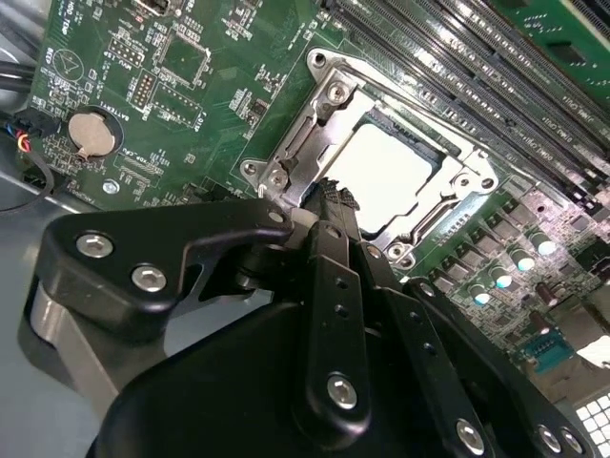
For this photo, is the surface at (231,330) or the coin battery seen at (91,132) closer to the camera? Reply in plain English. That's the surface at (231,330).
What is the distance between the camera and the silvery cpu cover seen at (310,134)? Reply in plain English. That's 15.8 centimetres.
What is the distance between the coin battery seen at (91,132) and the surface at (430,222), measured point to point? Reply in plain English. Best guess: 15.8 centimetres.
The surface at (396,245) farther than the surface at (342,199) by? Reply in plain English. Something like 3.5 centimetres.
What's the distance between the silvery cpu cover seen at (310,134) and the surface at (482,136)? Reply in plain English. About 7.4 centimetres.
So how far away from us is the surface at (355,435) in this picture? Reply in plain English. 5.9 centimetres.
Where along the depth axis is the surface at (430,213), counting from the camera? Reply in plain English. I'd say 17.7 centimetres.
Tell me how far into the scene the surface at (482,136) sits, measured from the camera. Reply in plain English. It's roughly 16.2 centimetres from the lens.
